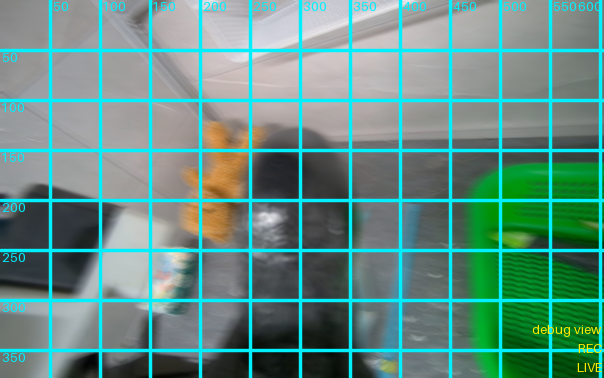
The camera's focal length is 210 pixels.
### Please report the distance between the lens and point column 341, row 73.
17.3 inches

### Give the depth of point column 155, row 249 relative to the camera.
3.3 inches

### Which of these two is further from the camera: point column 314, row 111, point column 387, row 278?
Point column 314, row 111

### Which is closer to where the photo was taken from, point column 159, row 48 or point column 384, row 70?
Point column 384, row 70

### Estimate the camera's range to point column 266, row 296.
2.5 inches

